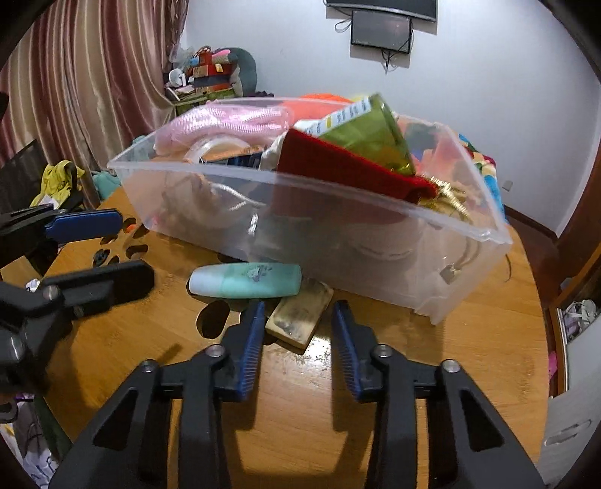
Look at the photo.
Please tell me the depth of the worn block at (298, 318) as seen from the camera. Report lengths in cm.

11.8 centimeters

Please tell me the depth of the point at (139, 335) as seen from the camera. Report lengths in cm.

11.9 centimeters

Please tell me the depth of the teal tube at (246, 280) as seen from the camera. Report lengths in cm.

12.5 centimeters

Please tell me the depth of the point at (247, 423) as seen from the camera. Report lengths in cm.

8.9 centimeters

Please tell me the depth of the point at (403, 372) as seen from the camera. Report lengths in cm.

6.3 centimeters

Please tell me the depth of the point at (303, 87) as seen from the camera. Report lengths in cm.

145.3 centimeters

